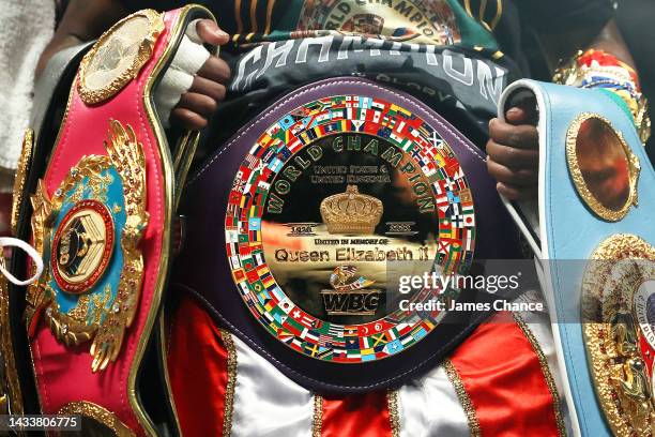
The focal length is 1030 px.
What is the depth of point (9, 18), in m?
1.137
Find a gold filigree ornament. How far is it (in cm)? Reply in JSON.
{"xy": [92, 249], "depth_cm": 93.7}
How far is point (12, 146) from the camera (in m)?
1.124
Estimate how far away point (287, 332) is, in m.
0.935
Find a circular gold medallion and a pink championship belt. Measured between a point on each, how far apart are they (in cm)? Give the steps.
Circular gold medallion: at (82, 246), depth ≈ 94.4 cm
Pink championship belt: at (106, 227), depth ≈ 93.1 cm
Gap in the image plane ≈ 3.0 cm
Depth gap = 94.4 − 93.1 = 1.3 cm
Straight-line distance = √(gap in the image plane² + depth gap²) = √(3.0² + 1.3²) = 3.3 cm
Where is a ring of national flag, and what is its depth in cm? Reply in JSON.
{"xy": [257, 196], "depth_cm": 95.3}
